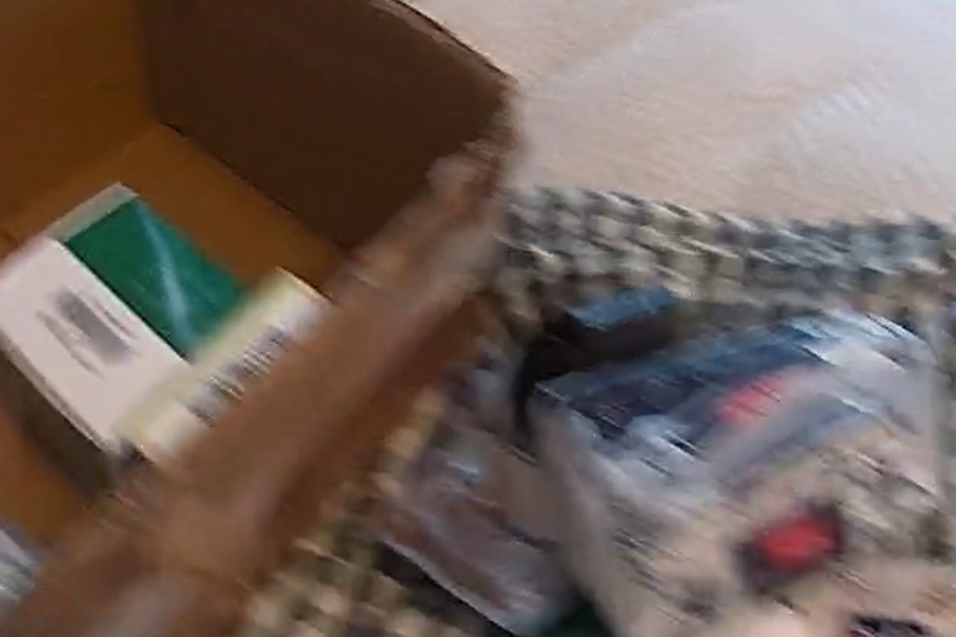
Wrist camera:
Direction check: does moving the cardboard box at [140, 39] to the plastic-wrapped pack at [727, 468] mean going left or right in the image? right
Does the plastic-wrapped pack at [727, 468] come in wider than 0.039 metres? Yes
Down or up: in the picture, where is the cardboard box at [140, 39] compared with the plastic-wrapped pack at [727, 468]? up
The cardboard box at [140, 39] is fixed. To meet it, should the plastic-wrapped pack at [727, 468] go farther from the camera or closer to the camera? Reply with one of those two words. farther
